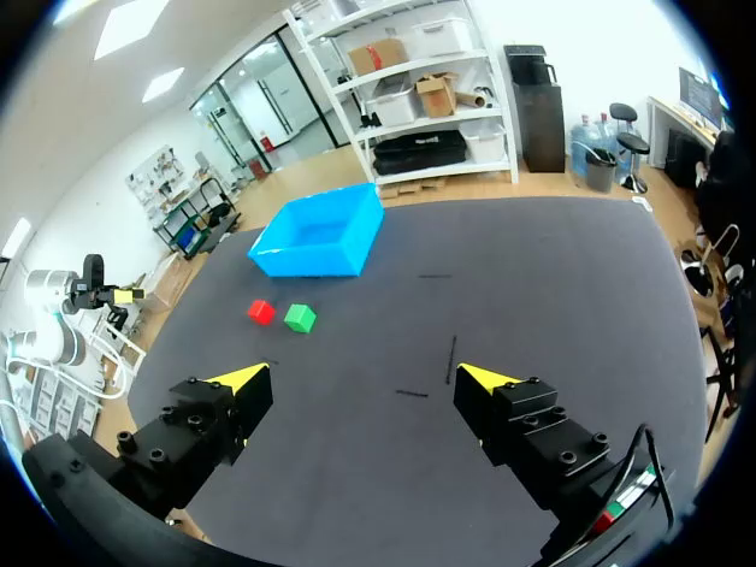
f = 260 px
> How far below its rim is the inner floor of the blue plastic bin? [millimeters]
70
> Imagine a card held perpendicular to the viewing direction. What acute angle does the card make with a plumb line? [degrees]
45
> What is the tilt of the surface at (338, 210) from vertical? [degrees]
5
